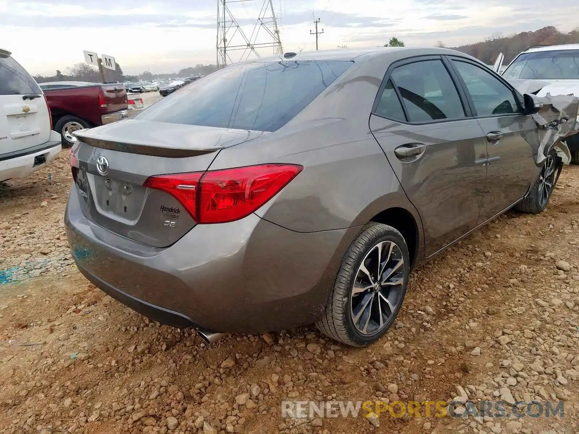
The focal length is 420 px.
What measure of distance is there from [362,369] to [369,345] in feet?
0.66

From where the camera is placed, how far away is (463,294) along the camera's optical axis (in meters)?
2.95

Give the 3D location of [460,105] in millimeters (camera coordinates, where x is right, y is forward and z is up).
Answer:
(1155, 2871, 758)

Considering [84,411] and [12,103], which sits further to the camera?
[12,103]

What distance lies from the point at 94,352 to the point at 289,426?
126 centimetres

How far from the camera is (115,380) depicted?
224 centimetres

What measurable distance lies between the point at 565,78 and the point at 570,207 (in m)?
3.26

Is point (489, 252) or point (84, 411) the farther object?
point (489, 252)

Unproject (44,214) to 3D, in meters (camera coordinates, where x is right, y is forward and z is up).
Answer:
(-2.80, 4.86, 0.03)

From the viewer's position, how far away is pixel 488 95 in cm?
320

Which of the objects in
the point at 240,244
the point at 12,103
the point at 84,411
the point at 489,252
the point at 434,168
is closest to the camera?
the point at 240,244

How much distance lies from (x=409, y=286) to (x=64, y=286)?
257cm

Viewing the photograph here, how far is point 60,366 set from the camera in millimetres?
2357

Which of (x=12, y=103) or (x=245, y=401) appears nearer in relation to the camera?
(x=245, y=401)

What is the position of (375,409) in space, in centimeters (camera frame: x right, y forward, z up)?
(41, 200, -91)

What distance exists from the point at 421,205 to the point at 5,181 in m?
6.16

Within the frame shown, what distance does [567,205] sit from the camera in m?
4.58

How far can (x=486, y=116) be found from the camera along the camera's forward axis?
3.03m

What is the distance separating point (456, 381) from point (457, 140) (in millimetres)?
1418

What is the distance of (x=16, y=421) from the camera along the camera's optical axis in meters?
2.00

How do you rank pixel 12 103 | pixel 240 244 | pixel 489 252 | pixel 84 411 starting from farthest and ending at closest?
1. pixel 12 103
2. pixel 489 252
3. pixel 84 411
4. pixel 240 244

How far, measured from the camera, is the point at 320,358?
2344mm

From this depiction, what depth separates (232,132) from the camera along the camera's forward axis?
194 cm
